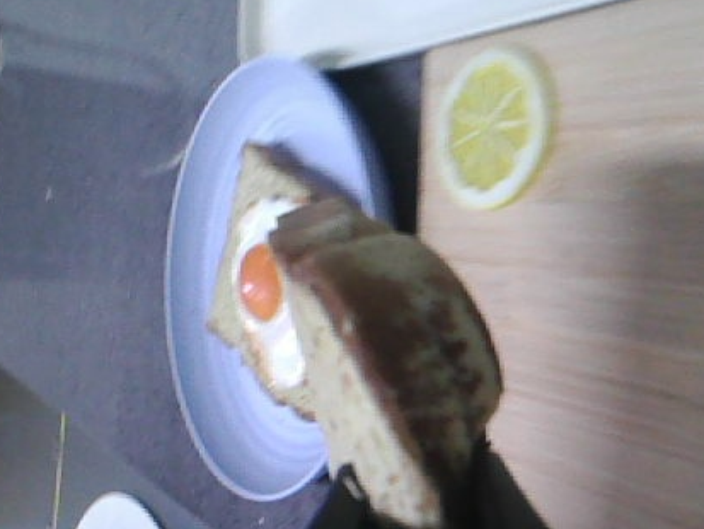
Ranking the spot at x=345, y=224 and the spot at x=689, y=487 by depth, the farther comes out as the spot at x=689, y=487.
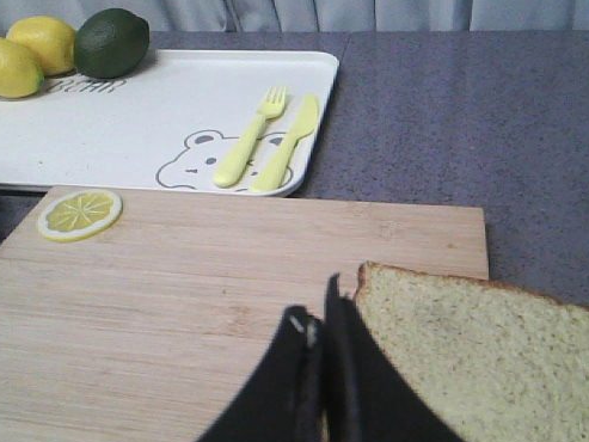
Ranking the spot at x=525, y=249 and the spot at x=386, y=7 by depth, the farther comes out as the spot at x=386, y=7.
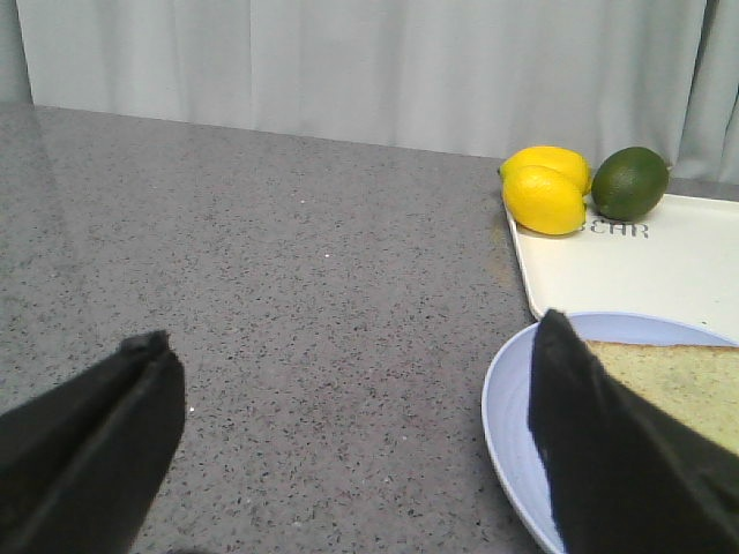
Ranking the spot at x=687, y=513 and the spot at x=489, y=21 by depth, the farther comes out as the spot at x=489, y=21.
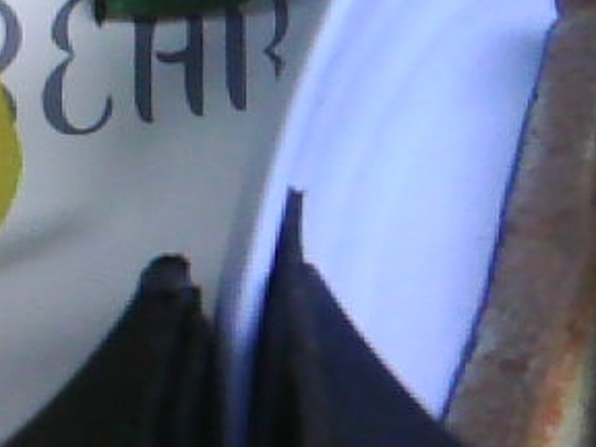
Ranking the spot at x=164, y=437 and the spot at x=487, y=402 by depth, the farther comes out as the spot at x=487, y=402.
